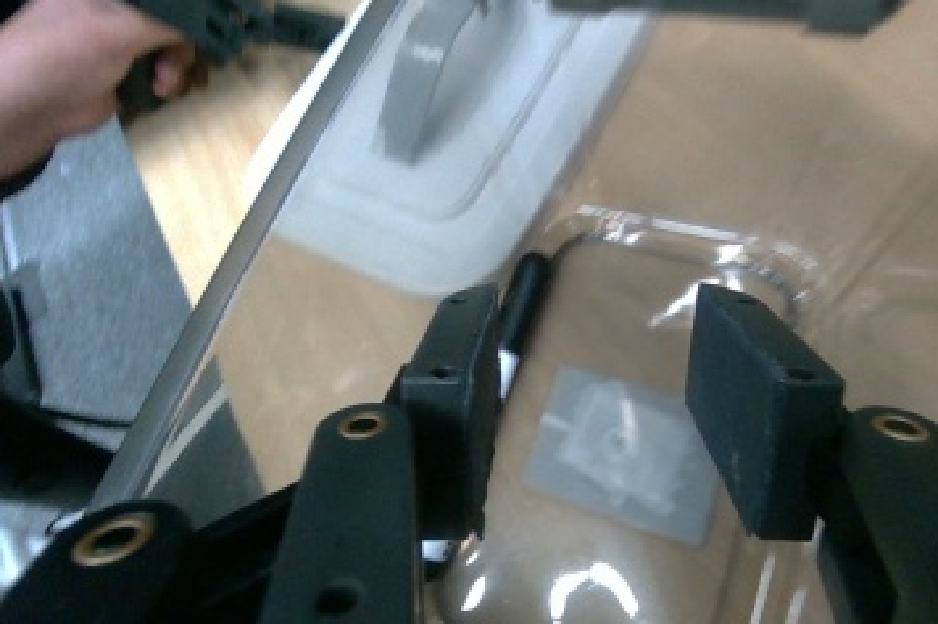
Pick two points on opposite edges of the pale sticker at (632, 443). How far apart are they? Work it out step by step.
Actual span ≈ 4.9 cm
Endpoints: (610, 514), (649, 391)
Apparent span = sqrt((649 - 610)^2 + (514 - 391)^2) = 129 px
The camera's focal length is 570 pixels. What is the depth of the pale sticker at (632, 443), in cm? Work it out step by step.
Distance from the camera = focal length * actual span / apparent span = 570 * 4.9 / 129 = 21.7 cm
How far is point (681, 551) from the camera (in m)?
0.205
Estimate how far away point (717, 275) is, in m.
0.241
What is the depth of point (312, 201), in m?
0.300
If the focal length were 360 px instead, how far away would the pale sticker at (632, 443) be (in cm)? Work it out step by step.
Distance from the camera = focal length * actual span / apparent span = 360 * 4.9 / 129 = 13.7 cm
